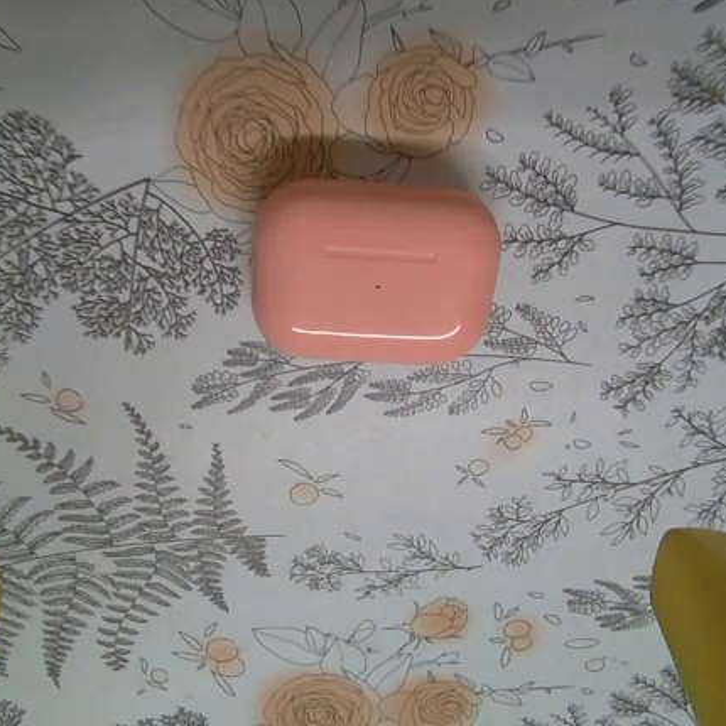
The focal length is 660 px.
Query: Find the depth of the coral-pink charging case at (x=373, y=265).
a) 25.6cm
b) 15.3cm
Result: b)
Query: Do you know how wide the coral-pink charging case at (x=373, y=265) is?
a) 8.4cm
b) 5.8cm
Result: b)
